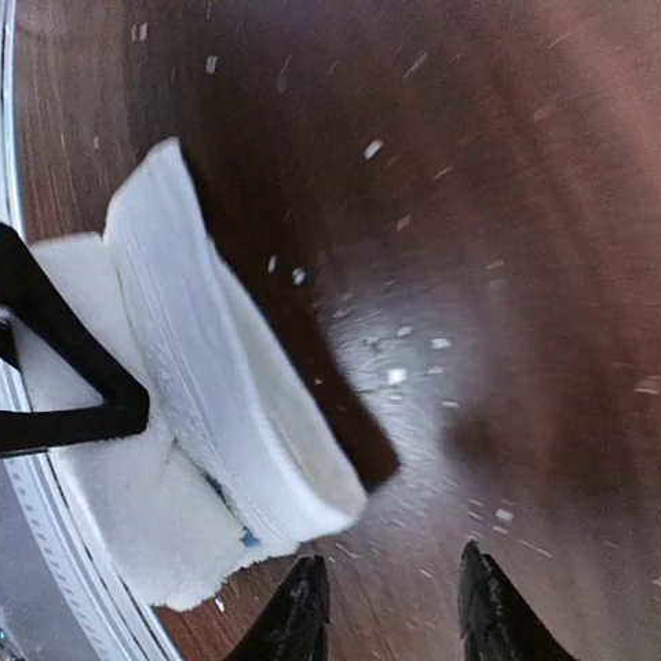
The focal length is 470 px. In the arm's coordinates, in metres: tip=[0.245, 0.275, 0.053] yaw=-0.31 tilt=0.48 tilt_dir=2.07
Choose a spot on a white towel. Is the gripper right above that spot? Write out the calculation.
White towel: pixel (232, 402)
Where the gripper would land: (441, 504)
Gap right in the image ≈ -0.059 m
Gap up in the image ≈ 0.030 m
Image right, in the arm's axes = (cos(yaw), sin(yaw)) = (cos(-0.31), sin(-0.31)) = (0.952, -0.305)
Image up, in the arm's axes = (-sin(yaw), cos(yaw)) = (0.305, 0.952)
Move = gap right × image right + gap up × image up = -0.059 × (0.952, -0.305) + 0.030 × (0.305, 0.952) = (-0.047, 0.047) m
New position = tip + move = (0.245, 0.275) + (-0.047, 0.047) = (0.198, 0.322) m
Distance to move = √((-0.047)² + 0.047²) = 0.066 m
Lined up (within 0.02 m)? 0.066 ≥ 0.02, so no
